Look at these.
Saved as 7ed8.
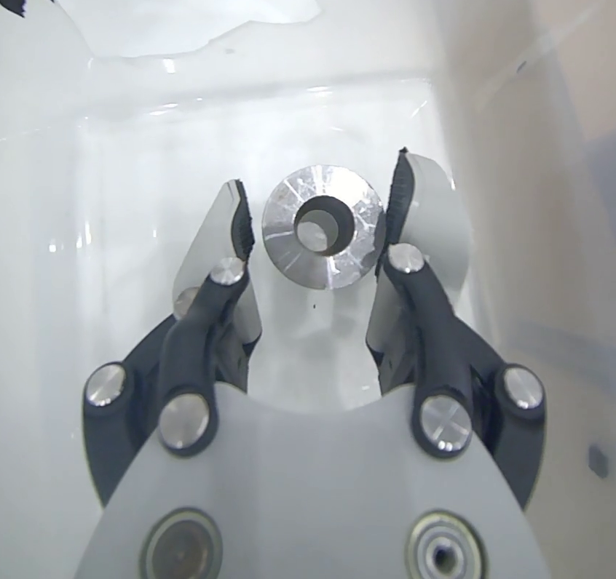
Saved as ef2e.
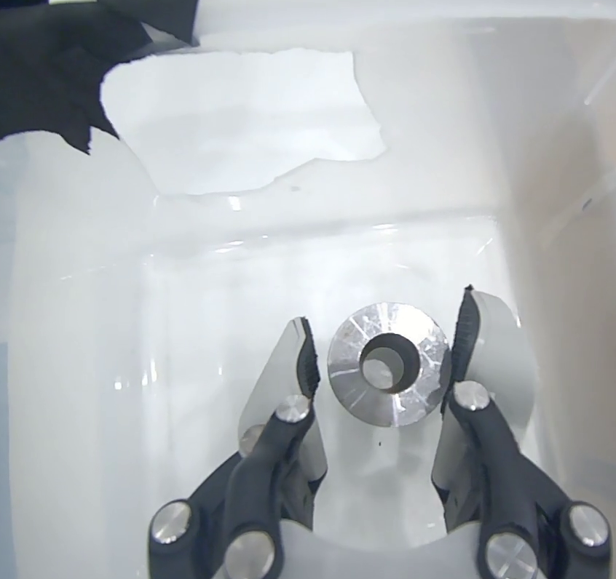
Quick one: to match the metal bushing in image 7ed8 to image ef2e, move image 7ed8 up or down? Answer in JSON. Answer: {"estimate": "down"}
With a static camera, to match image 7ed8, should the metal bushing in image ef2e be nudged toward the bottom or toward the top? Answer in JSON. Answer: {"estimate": "toward the top"}
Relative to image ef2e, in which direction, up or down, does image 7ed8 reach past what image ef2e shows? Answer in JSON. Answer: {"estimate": "down"}
